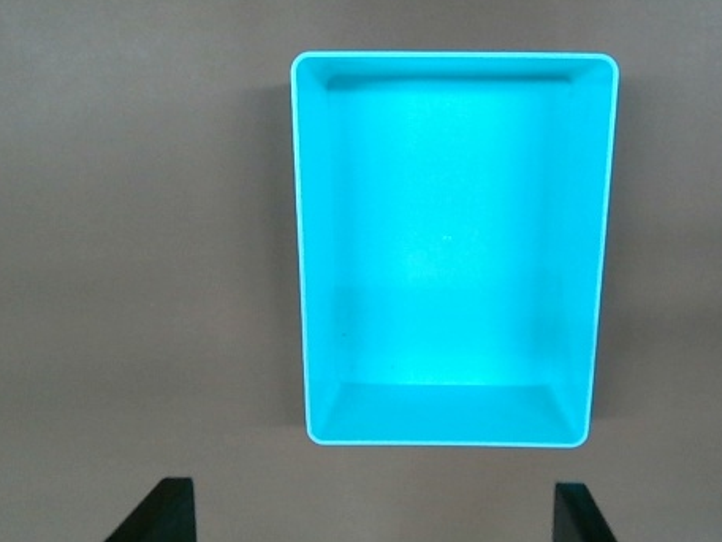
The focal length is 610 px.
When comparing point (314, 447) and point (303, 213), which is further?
point (314, 447)

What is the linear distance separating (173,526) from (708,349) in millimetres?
583

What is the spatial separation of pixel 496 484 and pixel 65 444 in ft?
1.507

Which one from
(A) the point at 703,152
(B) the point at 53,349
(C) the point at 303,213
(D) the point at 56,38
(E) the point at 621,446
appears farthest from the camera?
(B) the point at 53,349

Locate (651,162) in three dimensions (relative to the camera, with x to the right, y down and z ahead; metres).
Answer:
(0.267, -0.100, 0.539)

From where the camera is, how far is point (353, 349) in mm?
616

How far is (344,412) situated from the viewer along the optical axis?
1.886ft

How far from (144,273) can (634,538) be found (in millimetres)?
584

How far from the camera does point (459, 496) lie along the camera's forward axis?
647mm

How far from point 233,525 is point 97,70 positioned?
48.3cm

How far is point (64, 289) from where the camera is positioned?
633 millimetres

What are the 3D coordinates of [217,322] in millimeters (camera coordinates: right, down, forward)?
(-141, 51, 625)

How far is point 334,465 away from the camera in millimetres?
653

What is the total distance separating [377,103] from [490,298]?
0.212m

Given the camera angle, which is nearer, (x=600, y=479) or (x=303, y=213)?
(x=303, y=213)

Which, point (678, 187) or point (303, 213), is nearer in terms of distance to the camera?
point (303, 213)

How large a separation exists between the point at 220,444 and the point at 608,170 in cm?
47.2

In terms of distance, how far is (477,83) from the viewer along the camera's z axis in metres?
0.539

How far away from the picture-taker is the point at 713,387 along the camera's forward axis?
58.7 cm

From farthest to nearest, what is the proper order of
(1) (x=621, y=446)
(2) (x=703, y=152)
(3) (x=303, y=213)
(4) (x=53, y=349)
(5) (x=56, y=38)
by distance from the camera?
(4) (x=53, y=349)
(1) (x=621, y=446)
(5) (x=56, y=38)
(2) (x=703, y=152)
(3) (x=303, y=213)

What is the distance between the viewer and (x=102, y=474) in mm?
684

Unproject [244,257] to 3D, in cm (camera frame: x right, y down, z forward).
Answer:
(-11.1, -1.3, 60.5)

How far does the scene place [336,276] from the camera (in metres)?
0.598
